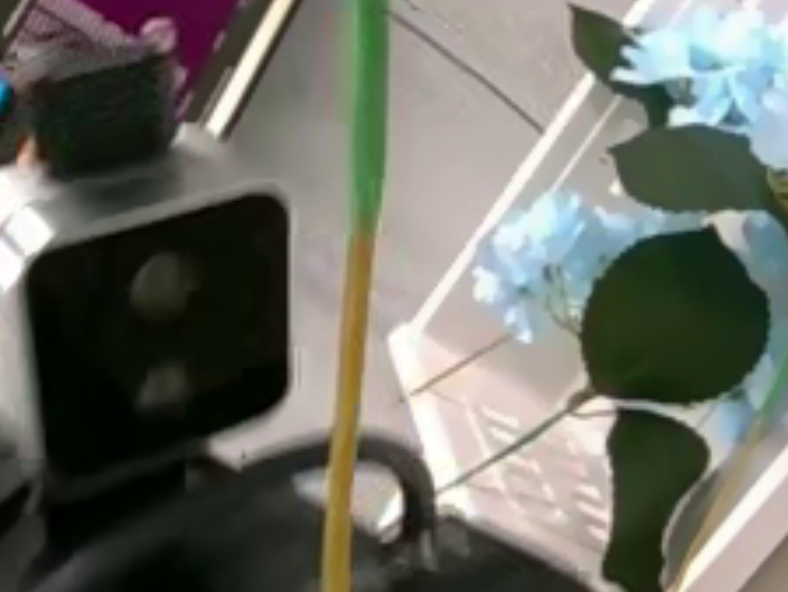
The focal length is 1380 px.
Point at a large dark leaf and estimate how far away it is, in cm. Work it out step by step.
Position in the image: (684, 313)
Edge pixels: (584, 332), (764, 307)
Apparent size = sqrt((764 - 584)^2 + (332 - 307)^2) = 182 px
True size ≈ 8.5 cm
Distance = focal length * true size / apparent size = 1380 * 8.5 / 182 = 64.5 cm
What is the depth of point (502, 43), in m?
2.34
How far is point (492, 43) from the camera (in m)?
2.34
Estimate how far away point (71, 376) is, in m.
0.19
